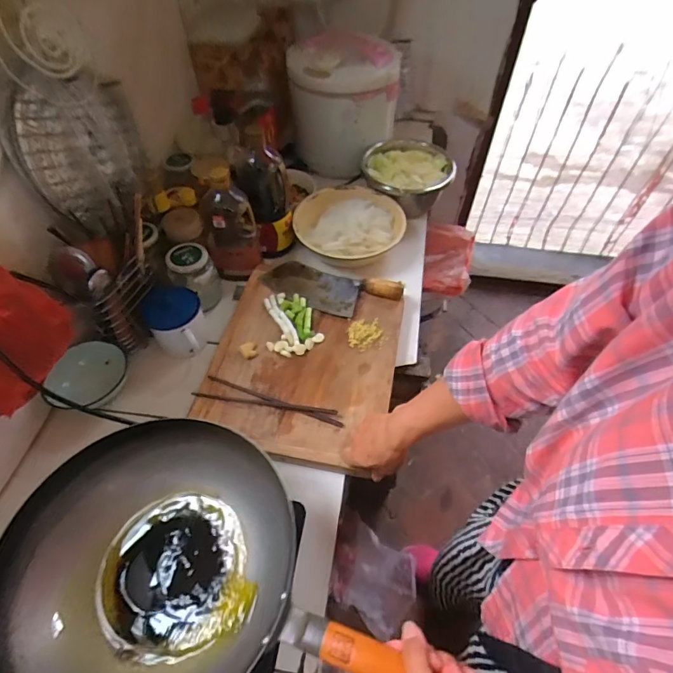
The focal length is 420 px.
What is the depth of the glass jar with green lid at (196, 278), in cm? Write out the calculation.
Edges: (178, 244), (211, 310)
Actual span: about 14.2 cm
Span in the image = sqrt((211 - 178)^2 + (310 - 244)^2) = 74 px
Distance = focal length * actual span / span in the image = 420 * 14.2 / 74 = 80.6 cm
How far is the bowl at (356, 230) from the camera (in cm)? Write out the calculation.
Edges: (292, 225), (406, 225)
Actual span: about 25.2 cm
Span in the image = 406 - 292 = 114 px
Distance = focal length * actual span / span in the image = 420 * 25.2 / 114 = 92.8 cm
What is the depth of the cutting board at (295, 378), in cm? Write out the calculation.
Edges: (217, 346), (392, 393)
Actual span: about 31.5 cm
Span in the image = sqrt((392 - 217)^2 + (393 - 346)^2) = 181 px
Distance = focal length * actual span / span in the image = 420 * 31.5 / 181 = 73.1 cm
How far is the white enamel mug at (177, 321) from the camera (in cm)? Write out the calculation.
Edges: (173, 285), (173, 357)
Actual span: about 12.9 cm
Span in the image = 357 - 285 = 72 px
Distance = focal length * actual span / span in the image = 420 * 12.9 / 72 = 75.2 cm
